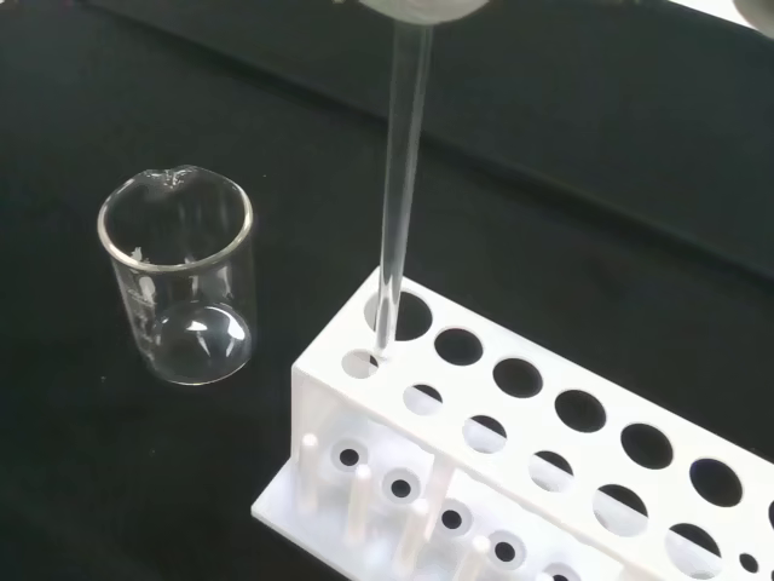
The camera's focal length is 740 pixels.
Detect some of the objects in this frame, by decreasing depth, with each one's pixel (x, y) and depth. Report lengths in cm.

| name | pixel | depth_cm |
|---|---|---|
| glass beaker | [178, 242] | 38.3 |
| white test tube rack | [472, 450] | 29.2 |

